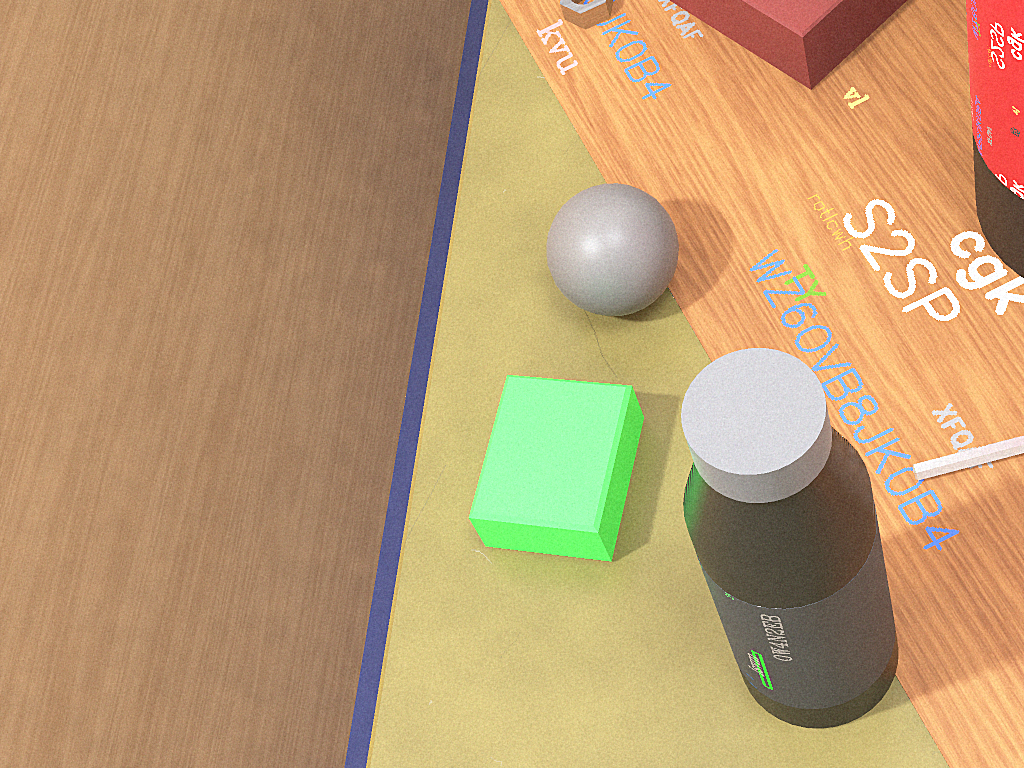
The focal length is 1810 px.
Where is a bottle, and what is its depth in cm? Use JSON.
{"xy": [788, 539], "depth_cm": 38.9}
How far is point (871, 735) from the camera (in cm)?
47.3
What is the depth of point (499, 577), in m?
0.522
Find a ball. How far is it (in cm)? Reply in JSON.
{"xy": [612, 249], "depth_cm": 52.5}
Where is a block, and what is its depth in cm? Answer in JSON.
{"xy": [558, 467], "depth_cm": 51.1}
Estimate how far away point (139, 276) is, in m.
1.086
